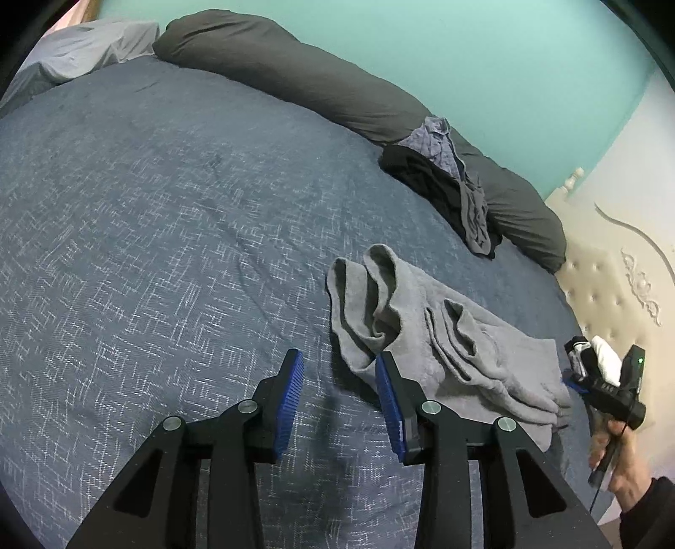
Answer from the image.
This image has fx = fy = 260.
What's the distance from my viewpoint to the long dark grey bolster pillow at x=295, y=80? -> 49.2 cm
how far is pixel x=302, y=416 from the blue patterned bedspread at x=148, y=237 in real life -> 18.0 cm
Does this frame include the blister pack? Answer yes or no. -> No
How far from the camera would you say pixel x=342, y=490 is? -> 13.5 cm
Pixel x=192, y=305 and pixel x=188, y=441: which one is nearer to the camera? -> Pixel x=188, y=441
